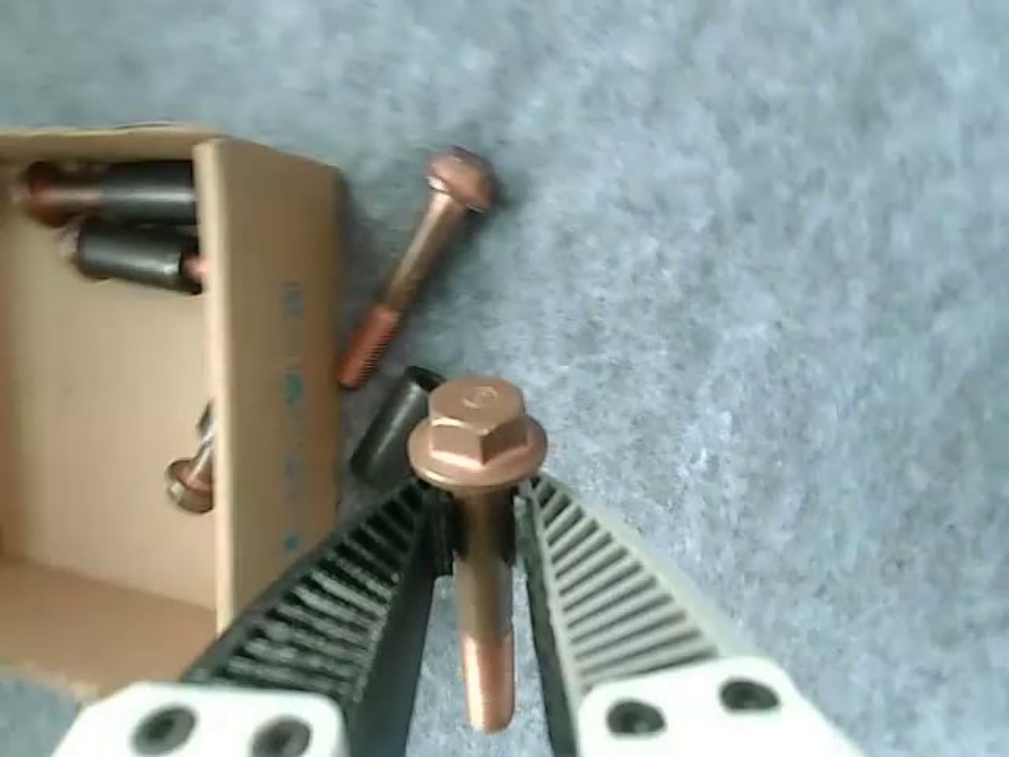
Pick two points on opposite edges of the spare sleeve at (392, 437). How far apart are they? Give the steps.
Actual span ≈ 3.8 cm
Opposite edges: (368, 486), (427, 369)
Span in pixels = √((427 − 368)² + (486 − 369)²) = 131 px
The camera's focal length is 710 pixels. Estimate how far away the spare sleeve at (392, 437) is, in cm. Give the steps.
Distance = focal length × actual span ÷ span in pixels = 710 × 3.8 ÷ 131 = 20.6 cm
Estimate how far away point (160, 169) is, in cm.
20.5
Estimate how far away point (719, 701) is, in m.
0.076
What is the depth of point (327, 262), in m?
0.202
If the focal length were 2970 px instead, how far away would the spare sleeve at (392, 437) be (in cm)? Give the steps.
Distance = focal length × actual span ÷ span in pixels = 2970 × 3.8 ÷ 131 = 86.2 cm
